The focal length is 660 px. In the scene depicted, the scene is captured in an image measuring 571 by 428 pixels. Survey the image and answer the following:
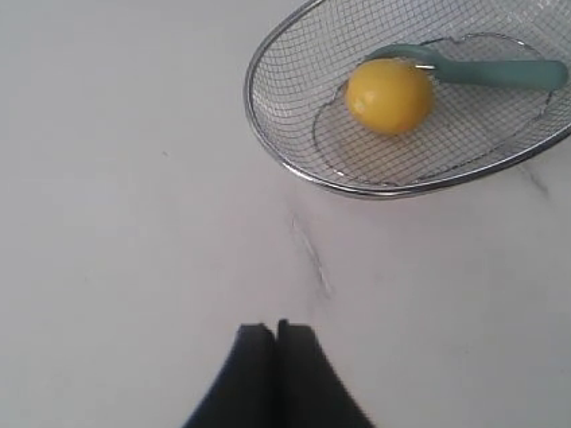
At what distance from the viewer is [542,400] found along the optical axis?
0.409m

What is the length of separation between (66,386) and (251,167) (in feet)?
0.686

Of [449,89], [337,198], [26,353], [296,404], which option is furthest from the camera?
[449,89]

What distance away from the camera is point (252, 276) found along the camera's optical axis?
469mm

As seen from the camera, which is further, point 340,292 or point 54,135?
point 54,135

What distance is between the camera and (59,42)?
2.036 ft

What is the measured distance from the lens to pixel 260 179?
0.516 m

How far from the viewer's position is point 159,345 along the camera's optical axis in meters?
0.445

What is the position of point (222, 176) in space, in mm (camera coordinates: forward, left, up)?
(519, 49, 29)

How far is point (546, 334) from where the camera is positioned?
1.420ft

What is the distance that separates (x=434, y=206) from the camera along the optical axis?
0.493 m

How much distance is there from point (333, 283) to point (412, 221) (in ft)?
0.254

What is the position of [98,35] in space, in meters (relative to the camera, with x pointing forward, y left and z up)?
(0.622, 0.177, 0.169)

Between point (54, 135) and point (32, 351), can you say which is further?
point (54, 135)

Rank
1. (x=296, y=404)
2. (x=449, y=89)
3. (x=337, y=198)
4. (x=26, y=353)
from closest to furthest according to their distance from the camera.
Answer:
(x=296, y=404)
(x=26, y=353)
(x=337, y=198)
(x=449, y=89)

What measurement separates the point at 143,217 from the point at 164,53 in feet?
0.593

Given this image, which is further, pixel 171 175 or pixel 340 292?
pixel 171 175

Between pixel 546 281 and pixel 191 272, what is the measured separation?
0.795 ft

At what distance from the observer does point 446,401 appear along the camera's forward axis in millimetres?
412

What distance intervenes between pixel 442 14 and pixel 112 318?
0.369 metres

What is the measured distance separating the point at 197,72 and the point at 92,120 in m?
0.102

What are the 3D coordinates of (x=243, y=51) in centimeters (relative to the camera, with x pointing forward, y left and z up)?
(59.8, 3.9, 14.8)

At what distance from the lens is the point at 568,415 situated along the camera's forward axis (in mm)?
404
